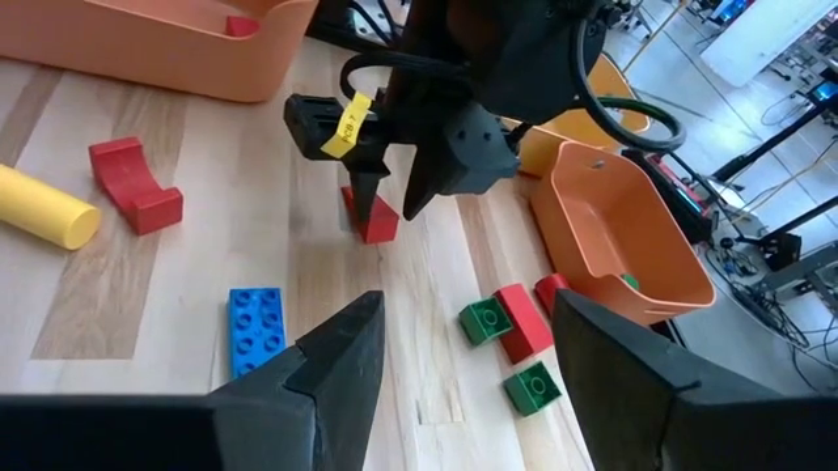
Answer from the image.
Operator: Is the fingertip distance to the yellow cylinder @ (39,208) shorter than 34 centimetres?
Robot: Yes.
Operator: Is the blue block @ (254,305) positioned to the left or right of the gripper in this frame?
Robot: Left.
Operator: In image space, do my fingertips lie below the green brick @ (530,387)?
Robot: No.
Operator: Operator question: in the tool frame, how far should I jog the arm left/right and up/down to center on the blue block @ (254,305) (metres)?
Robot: Left 0.124 metres, then down 0.083 metres.
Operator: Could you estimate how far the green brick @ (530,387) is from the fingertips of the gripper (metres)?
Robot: Approx. 0.257 metres.
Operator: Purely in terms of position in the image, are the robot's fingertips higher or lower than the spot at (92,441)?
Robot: Higher.
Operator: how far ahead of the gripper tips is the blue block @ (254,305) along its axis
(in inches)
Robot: Approx. 5.8 inches.
